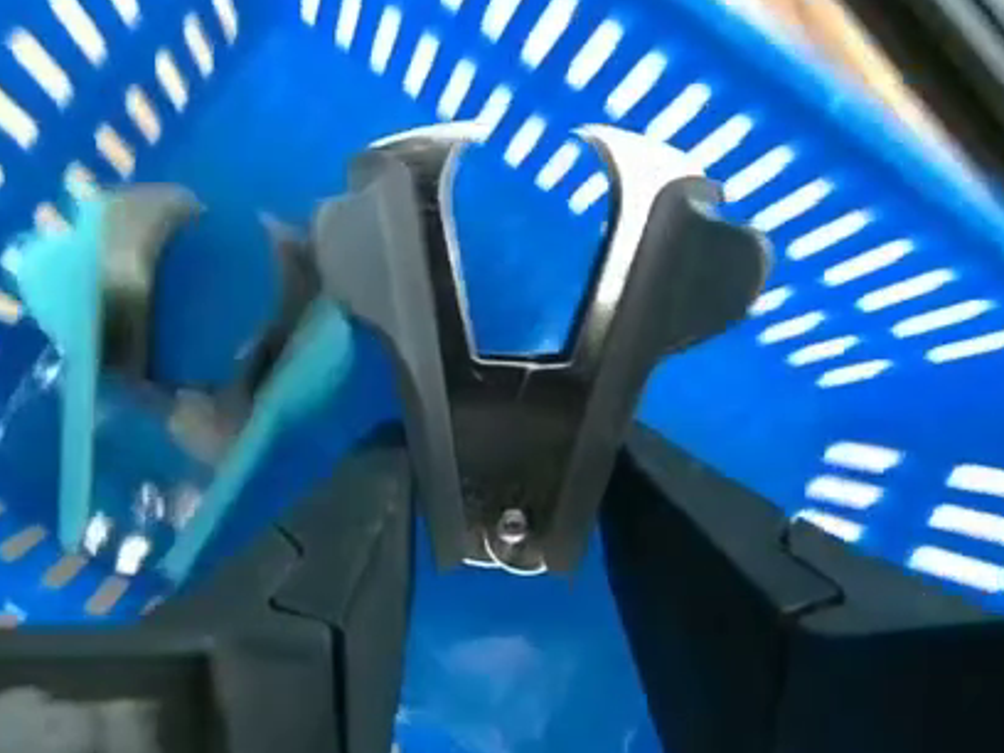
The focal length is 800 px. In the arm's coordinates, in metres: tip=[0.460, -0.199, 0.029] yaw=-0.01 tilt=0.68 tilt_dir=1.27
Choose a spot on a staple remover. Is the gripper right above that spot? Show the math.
Staple remover: at (513, 434)
Where the gripper would land: (522, 462)
Gap right in the image ≈ -0.006 m
Gap up in the image ≈ 0.001 m
Image right, in the arm's axes = (cos(yaw), sin(yaw)) = (cos(-0.01), sin(-0.01)) = (1.000, -0.010)
Image up, in the arm's axes = (-sin(yaw), cos(yaw)) = (0.010, 1.000)
Move = gap right × image right + gap up × image up = -0.006 × (1.000, -0.010) + 0.001 × (0.010, 1.000) = (-0.006, 0.001) m
Target = tip + move = (0.460, -0.199) + (-0.006, 0.001) = (0.454, -0.198) m
Distance to move = √((-0.006)² + 0.001²) = 0.006 m
Lined up (within 0.02 m)? 0.006 < 0.02, so yes
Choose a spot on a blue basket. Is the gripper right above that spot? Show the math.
Blue basket: at (943, 355)
Where the gripper would land: (522, 462)
Gap right in the image ≈ 0.074 m
Gap up in the image ≈ 0.019 m
Image right, in the arm's axes = (cos(yaw), sin(yaw)) = (cos(-0.01), sin(-0.01)) = (1.000, -0.010)
Image up, in the arm's axes = (-sin(yaw), cos(yaw)) = (0.010, 1.000)
Move = gap right × image right + gap up × image up = 0.074 × (1.000, -0.010) + 0.019 × (0.010, 1.000) = (0.074, 0.018) m
Target = tip + move = (0.460, -0.199) + (0.074, 0.018) = (0.534, -0.181) m
Distance to move = √(0.074² + 0.018²) = 0.076 m
Lined up (within 0.02 m)? 0.076 ≥ 0.02, so no
